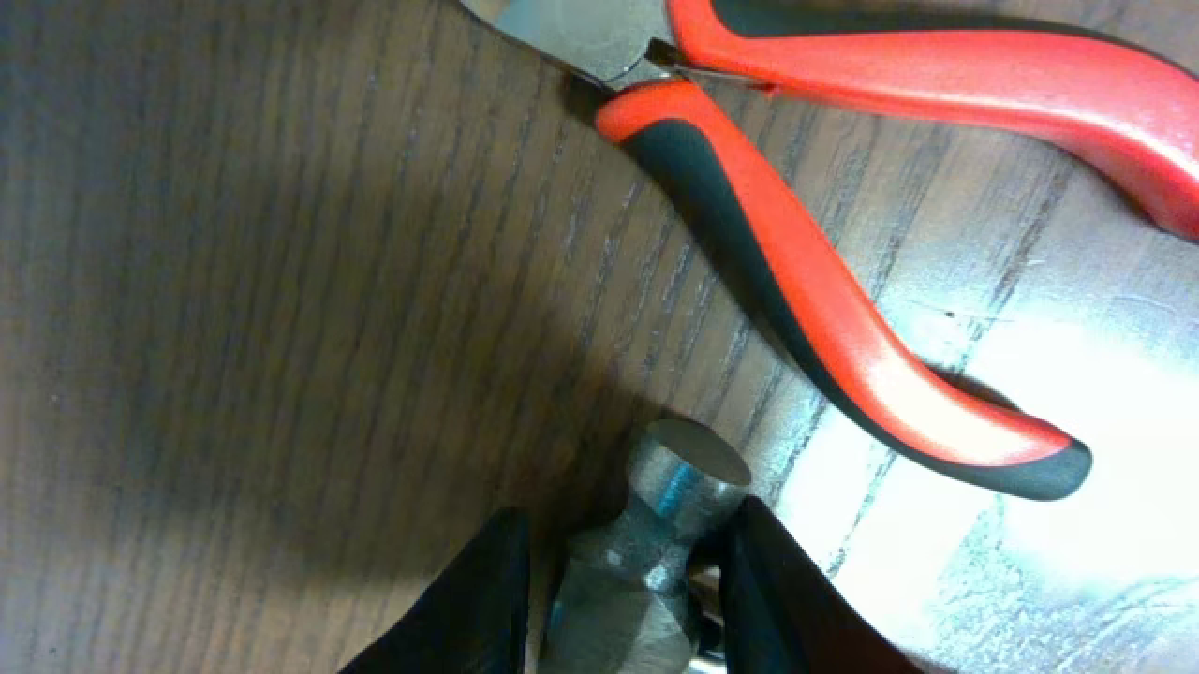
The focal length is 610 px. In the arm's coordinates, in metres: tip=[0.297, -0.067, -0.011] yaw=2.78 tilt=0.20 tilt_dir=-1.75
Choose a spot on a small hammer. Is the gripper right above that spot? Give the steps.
Small hammer: at (673, 485)
Going straight down, the gripper lands at: (592, 557)
Gap right in the picture ~ 0.011 m
Gap up in the picture ~ 0.018 m
Picture right, in the arm's axes = (cos(yaw), sin(yaw)) = (cos(2.78), sin(2.78)) = (-0.935, 0.354)
Picture up, in the arm's axes = (-sin(yaw), cos(yaw)) = (-0.354, -0.935)
Move = gap right * picture right + gap up * picture up = 0.011 * (-0.935, 0.354) + 0.018 * (-0.354, -0.935) = (-0.017, -0.013) m
New position = tip + move = (0.297, -0.067) + (-0.017, -0.013) = (0.280, -0.080) m
Length of the move = sqrt((-0.017)**2 + (-0.013)**2) = 0.021 m
Lined up (within 0.02 m)? 0.021 >= 0.02, so no
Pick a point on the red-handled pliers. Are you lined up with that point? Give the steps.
Red-handled pliers: at (806, 264)
Going straight down, the gripper lands at: (592, 557)
Gap right in the picture ~ 0.026 m
Gap up in the picture ~ 0.047 m
Picture right, in the arm's axes = (cos(yaw), sin(yaw)) = (cos(2.78), sin(2.78)) = (-0.935, 0.354)
Picture up, in the arm's axes = (-sin(yaw), cos(yaw)) = (-0.354, -0.935)
Move = gap right * picture right + gap up * picture up = 0.026 * (-0.935, 0.354) + 0.047 * (-0.354, -0.935) = (-0.041, -0.035) m
New position = tip + move = (0.297, -0.067) + (-0.041, -0.035) = (0.256, -0.102) m
Length of the move = sqrt((-0.041)**2 + (-0.035)**2) = 0.054 m
Lined up (within 0.02 m)? 0.054 >= 0.02, so no
